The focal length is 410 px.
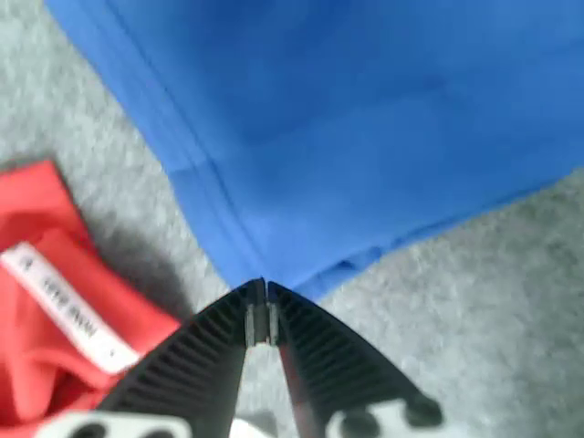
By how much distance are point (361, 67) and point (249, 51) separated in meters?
0.042

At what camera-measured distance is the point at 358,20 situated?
0.148m

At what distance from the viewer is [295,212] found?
0.567 ft

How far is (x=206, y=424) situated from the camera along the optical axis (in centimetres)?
8.0

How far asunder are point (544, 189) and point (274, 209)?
111 mm

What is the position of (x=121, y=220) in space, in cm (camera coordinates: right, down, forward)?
(-7.2, 0.0, 17.6)

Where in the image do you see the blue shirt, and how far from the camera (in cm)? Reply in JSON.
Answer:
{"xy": [365, 119], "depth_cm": 16.1}

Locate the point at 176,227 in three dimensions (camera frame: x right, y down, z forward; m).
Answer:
(-0.049, 0.003, 0.178)

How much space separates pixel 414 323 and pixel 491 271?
4.1 cm

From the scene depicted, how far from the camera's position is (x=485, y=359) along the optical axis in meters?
0.199

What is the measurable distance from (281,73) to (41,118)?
96 mm

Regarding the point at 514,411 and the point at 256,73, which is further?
the point at 514,411

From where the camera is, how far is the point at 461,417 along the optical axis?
211 mm

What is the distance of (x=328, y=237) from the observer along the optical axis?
174 mm

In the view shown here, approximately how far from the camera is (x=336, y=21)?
149mm

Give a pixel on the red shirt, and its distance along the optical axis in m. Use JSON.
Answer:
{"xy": [55, 302], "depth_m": 0.144}

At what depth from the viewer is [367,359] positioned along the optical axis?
0.092m

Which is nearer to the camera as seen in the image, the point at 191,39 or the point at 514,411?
the point at 191,39

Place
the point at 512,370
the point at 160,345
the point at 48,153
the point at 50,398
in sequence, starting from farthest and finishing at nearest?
the point at 512,370 → the point at 48,153 → the point at 50,398 → the point at 160,345
